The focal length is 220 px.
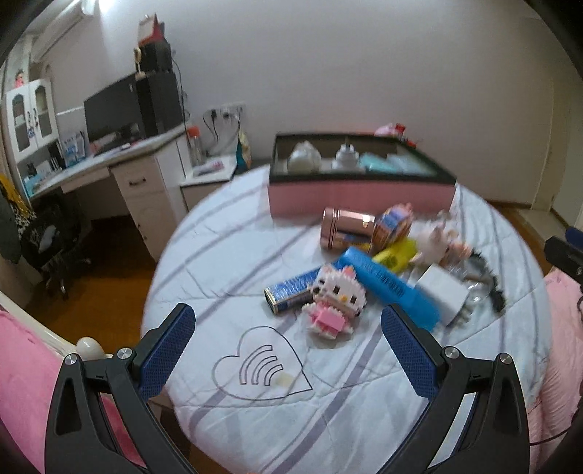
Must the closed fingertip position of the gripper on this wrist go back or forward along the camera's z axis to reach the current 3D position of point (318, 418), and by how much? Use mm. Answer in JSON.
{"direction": "back", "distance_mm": 24}

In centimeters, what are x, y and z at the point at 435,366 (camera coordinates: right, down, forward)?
(5.2, 4.3, 5.5)

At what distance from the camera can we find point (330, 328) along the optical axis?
150 millimetres

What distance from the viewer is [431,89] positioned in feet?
3.429

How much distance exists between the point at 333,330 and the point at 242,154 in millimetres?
1222

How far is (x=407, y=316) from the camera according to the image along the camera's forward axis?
8.8cm

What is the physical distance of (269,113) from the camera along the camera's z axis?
1223mm

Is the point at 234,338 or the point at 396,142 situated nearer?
the point at 234,338

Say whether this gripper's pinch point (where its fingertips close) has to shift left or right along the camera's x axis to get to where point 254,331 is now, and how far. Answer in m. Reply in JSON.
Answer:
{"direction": "left", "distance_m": 0.024}

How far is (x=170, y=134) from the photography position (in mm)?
963

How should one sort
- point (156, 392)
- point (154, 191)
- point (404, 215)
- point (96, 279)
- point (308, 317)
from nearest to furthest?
point (156, 392)
point (308, 317)
point (404, 215)
point (154, 191)
point (96, 279)

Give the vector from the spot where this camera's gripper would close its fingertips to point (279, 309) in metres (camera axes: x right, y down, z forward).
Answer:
(-0.005, 0.021, 0.044)

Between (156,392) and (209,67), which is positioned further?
(209,67)

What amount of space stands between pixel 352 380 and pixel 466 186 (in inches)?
86.25

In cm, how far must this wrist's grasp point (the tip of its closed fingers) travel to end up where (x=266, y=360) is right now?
5.4

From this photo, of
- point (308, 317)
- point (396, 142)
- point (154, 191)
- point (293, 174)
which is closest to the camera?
point (308, 317)

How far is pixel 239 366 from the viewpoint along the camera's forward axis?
139mm

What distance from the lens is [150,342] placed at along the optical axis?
0.229ft

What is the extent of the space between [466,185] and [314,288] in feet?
7.139

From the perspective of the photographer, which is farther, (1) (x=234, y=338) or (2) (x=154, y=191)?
(2) (x=154, y=191)

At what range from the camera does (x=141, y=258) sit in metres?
1.295

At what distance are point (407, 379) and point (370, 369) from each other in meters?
0.030

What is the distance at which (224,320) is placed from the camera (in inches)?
6.74

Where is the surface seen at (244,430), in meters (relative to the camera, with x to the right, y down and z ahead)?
(-0.026, 0.120, 0.102)

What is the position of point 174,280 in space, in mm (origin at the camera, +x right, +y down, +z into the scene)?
(-112, 41, 206)

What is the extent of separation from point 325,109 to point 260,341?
4.588 ft

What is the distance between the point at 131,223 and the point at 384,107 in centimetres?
218.2
